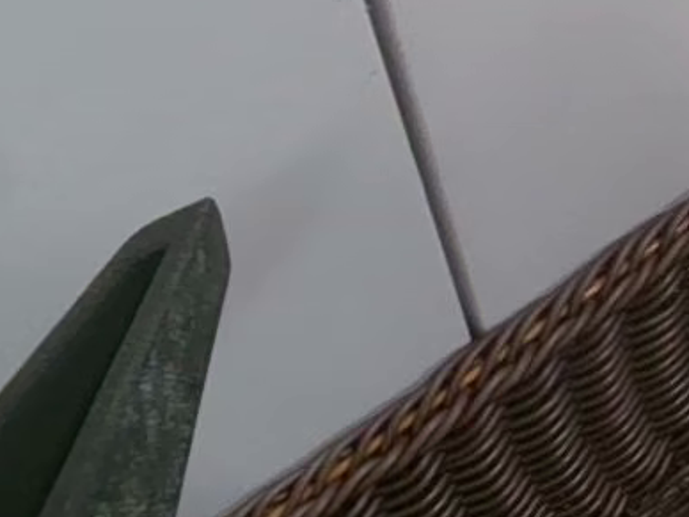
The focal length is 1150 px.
Camera distance of the point at column 352, row 50 (cm)? Roughly is fine.
22 centimeters
The point at column 595, row 36 or the point at column 629, row 244, farther from camera?
the point at column 629, row 244
40 centimeters: is the point at column 162, row 34 farther than that from the camera? Write 1 for yes and 0 for no.
0
Say the depth of the point at column 396, row 274. Measure in cm. Roughly is fine.
27 centimeters
Looking at this photo, what's the depth of the point at column 666, row 512 (cm)? Roughly is fine.
36 centimeters
